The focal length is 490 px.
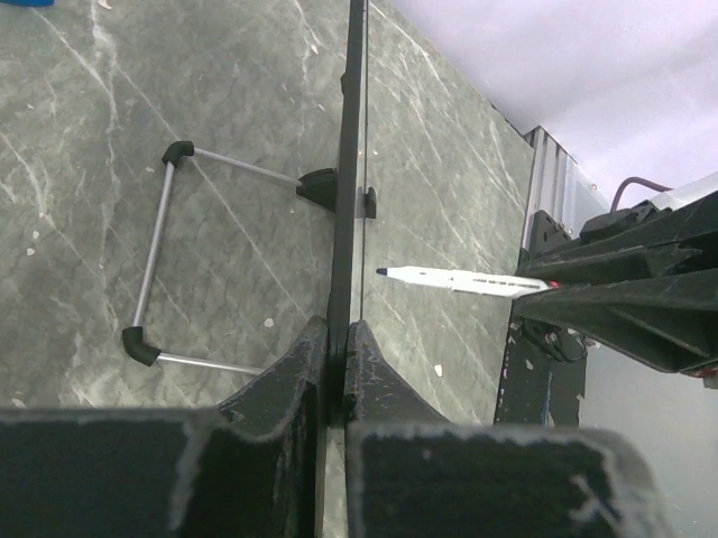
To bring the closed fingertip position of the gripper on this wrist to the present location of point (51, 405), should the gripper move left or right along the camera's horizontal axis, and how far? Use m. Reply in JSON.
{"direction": "left", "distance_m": 0.150}

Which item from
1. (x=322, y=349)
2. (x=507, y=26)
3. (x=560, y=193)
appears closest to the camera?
(x=322, y=349)

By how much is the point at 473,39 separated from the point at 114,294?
59.8 centimetres

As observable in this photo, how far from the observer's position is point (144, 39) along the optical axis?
1.193 feet

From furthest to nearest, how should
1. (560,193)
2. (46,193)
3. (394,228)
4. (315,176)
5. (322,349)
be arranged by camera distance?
(560,193)
(394,228)
(315,176)
(46,193)
(322,349)

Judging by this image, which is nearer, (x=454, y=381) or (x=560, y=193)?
(x=454, y=381)

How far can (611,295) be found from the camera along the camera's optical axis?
0.193 m

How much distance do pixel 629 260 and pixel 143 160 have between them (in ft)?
0.969

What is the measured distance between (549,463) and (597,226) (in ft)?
1.760

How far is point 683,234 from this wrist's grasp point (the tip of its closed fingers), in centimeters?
14.2

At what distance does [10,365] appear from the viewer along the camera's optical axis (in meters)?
0.239

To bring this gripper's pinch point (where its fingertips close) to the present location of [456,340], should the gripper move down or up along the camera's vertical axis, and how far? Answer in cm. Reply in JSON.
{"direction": "down", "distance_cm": 4.7}

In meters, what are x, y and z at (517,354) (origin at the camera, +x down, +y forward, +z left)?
(0.086, 0.484, -0.160)

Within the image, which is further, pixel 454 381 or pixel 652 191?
pixel 652 191

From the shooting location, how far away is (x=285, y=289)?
0.353 meters

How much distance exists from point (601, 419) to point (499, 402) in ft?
0.555

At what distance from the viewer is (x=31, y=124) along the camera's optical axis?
0.290 meters

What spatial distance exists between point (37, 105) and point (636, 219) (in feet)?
1.661

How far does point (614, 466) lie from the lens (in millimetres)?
32

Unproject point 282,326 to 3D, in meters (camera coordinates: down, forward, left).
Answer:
(0.040, 0.340, 0.054)

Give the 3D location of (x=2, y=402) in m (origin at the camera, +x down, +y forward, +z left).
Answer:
(0.065, 0.232, 0.172)

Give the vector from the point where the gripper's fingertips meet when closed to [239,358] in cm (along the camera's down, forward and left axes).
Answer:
(3.9, 16.3, 7.2)

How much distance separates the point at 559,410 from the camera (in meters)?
0.487

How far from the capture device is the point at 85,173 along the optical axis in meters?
0.299

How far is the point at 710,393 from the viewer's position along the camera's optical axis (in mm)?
739

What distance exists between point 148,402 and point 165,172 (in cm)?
15.5

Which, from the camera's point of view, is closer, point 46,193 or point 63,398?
point 63,398
